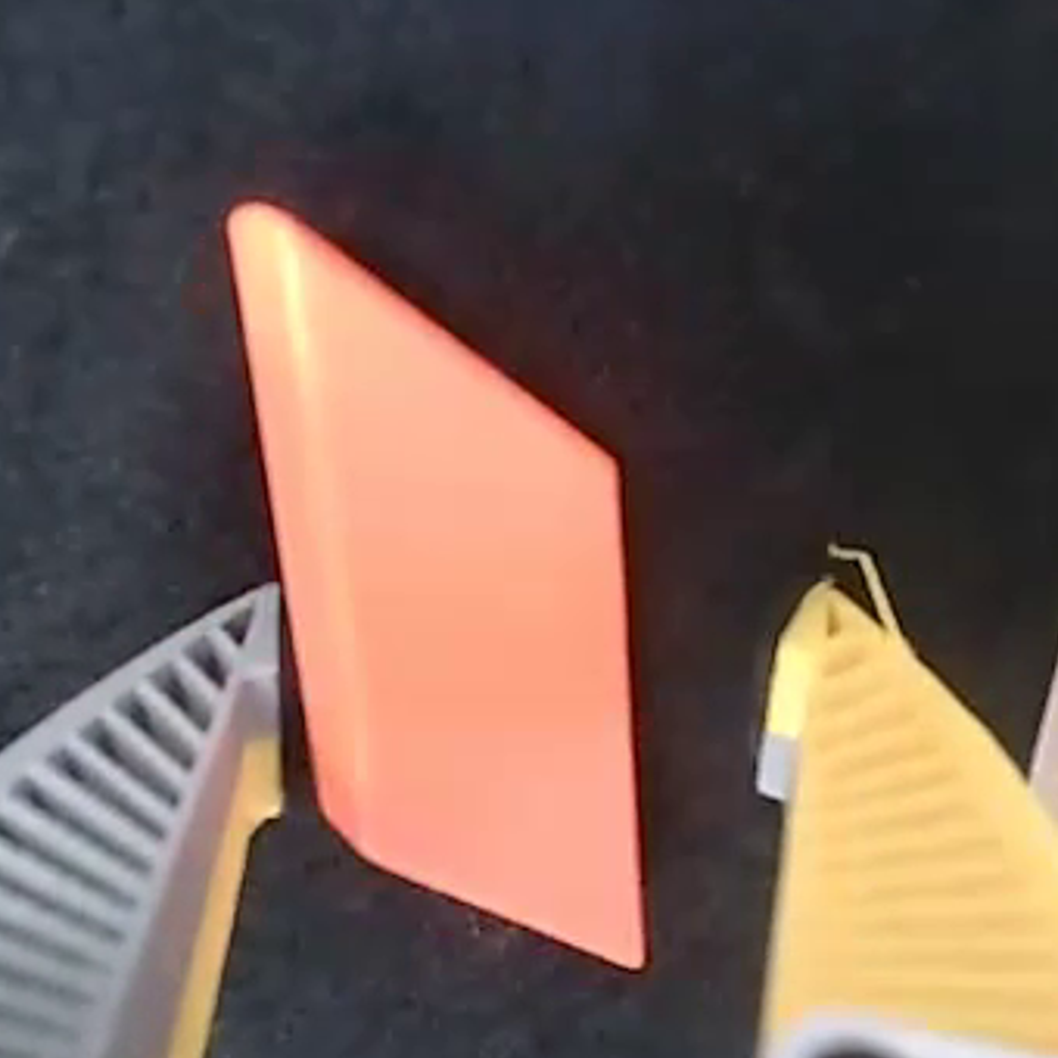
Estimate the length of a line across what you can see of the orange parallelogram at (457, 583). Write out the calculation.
Real size ≈ 2.5 cm
Edges: (290, 610), (619, 558)
Size in the image = √((619 − 290)² + (610 − 558)²) = 333 px
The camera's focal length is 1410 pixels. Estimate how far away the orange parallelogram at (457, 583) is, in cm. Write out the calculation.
Distance = focal length × real size / size in the image = 1410 × 2.5 / 333 = 10.6 cm
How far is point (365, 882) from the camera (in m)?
0.126
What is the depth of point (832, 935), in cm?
8.5
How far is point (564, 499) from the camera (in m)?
0.101
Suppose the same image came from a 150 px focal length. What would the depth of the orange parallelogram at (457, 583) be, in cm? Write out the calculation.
Distance = focal length × real size / size in the image = 150 × 2.5 / 333 = 1.1 cm
